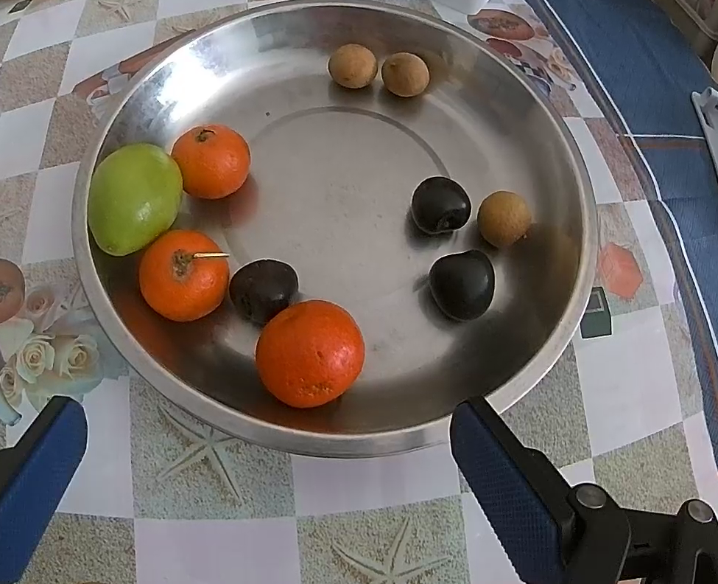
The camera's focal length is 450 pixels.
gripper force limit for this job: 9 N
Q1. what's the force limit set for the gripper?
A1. 9 N

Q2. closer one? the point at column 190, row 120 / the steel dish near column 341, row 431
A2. Between the point at column 190, row 120 and the steel dish near column 341, row 431, the one closer to the camera is the steel dish near column 341, row 431.

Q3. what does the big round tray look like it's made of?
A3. It looks like shiny metal, probably stainless steel.

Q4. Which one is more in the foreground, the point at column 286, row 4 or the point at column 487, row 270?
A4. When the point at column 286, row 4 and the point at column 487, row 270 are compared by distance to the camera, the closer is the point at column 487, row 270.

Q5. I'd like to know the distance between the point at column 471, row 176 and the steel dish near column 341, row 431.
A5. Taking depth into account, the point at column 471, row 176 and the steel dish near column 341, row 431 are 14.3 centimetres apart.

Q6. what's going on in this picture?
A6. A gripper is held over a round tray with orange, green, dark and brown fruits, set on a checkered tablecloth with starfish and flower prints.

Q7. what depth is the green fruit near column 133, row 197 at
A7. From the lens, the green fruit near column 133, row 197 is about 15.2 centimetres away.

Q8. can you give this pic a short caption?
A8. A mix of colorful fruit waits on a round tray between two gripper fingers.

